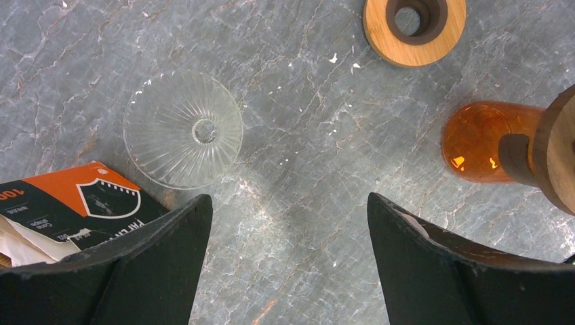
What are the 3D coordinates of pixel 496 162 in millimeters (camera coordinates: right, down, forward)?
(179, -1, 256)

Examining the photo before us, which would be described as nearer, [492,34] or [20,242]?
[20,242]

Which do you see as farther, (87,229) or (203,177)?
(203,177)

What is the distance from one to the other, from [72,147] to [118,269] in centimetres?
31.0

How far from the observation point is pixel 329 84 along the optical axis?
31.2cm

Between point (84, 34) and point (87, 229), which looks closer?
point (87, 229)

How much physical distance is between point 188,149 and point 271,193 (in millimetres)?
100

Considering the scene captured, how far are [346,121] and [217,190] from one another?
15.8 centimetres

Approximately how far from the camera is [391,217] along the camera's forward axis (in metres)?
0.112

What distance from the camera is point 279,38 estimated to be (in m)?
0.305

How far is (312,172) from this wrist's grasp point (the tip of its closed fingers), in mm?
175

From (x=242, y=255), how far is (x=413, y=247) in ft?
0.877

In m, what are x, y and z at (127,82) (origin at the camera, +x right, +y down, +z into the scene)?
(-0.172, -0.084, 0.303)

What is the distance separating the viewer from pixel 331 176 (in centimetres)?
32.4

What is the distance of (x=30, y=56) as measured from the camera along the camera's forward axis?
29.6 centimetres

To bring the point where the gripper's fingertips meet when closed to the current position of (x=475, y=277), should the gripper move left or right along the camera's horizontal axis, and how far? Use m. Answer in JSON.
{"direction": "right", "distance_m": 0.041}

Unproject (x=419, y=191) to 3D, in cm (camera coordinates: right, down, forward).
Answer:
(14.4, 3.2, 33.0)

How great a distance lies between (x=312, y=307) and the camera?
341 millimetres

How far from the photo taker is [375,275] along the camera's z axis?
0.339m

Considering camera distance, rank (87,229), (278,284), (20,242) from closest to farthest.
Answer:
(20,242) < (87,229) < (278,284)

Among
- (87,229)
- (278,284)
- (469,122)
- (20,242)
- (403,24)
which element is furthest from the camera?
(278,284)

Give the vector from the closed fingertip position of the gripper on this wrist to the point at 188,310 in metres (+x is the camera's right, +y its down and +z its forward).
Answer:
(-0.039, 0.039, -0.036)

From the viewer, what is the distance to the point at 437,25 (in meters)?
0.284

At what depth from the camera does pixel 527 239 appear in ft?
1.123

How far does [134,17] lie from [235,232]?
248 millimetres

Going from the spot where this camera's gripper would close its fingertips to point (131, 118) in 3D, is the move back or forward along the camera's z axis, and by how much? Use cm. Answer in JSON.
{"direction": "forward", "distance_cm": 8.7}

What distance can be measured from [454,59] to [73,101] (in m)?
0.407
